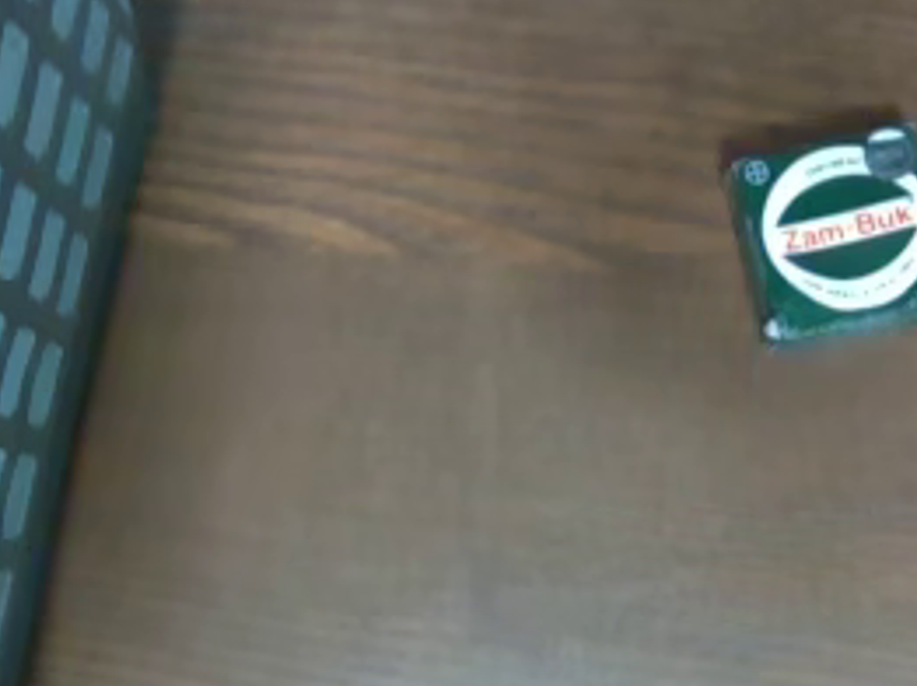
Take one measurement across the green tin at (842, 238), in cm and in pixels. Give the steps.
Physical span ≈ 6.5 cm
Endpoints: (822, 141), (861, 329)
Span in pixels = sqrt((861 - 822)^2 + (329 - 141)^2) = 192 px
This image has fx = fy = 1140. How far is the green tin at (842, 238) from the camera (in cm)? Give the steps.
Depth = focal length * physical span / span in pixels = 1140 * 6.5 / 192 = 38.6 cm
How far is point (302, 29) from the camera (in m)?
0.424
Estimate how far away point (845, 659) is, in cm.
38.2
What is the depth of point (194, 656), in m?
0.398
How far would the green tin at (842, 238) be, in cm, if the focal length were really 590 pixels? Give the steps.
Depth = focal length * physical span / span in pixels = 590 * 6.5 / 192 = 20.0 cm
